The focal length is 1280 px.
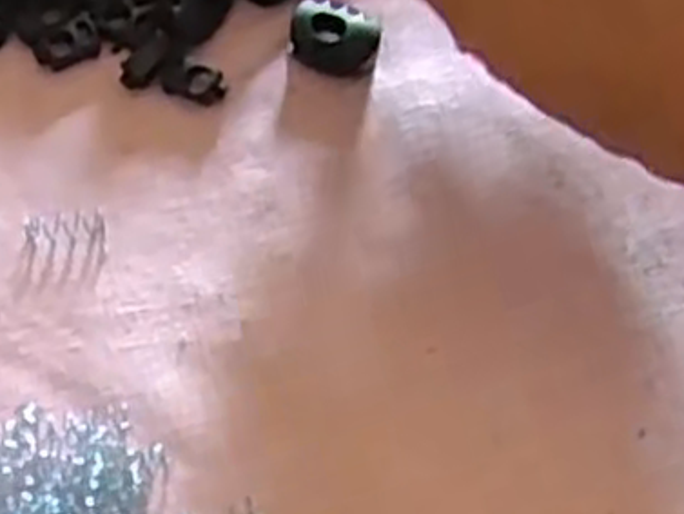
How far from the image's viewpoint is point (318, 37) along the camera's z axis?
1.015 ft

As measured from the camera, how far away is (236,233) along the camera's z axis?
0.30 metres

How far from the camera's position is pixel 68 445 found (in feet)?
0.91

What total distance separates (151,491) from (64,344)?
40 mm

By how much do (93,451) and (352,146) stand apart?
0.10 metres

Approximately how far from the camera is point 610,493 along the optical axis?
288 mm

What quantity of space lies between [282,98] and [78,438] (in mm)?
96

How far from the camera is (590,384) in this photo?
0.974ft

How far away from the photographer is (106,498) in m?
0.27

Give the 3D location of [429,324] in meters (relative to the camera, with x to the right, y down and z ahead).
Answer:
(0.020, 0.016, 0.298)

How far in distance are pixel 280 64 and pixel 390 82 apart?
2.7cm

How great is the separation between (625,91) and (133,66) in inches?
4.77

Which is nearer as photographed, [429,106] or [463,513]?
[463,513]

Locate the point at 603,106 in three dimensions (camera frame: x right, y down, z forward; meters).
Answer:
(0.049, -0.028, 0.246)

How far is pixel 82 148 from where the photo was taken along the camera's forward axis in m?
0.30

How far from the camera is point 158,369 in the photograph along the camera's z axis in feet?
0.95

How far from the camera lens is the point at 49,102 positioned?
0.31m

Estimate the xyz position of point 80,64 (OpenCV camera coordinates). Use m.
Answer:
(-0.063, -0.047, 0.310)

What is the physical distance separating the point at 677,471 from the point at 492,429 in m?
0.04
